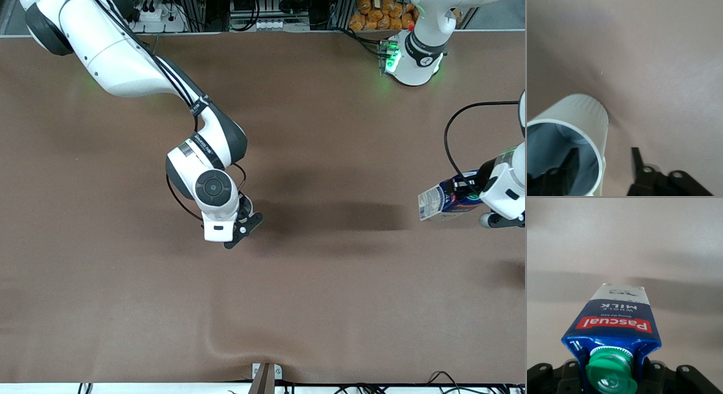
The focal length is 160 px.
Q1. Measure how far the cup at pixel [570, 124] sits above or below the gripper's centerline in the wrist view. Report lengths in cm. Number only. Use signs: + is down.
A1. -3.9

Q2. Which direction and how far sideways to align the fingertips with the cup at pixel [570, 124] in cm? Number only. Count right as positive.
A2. -2.7

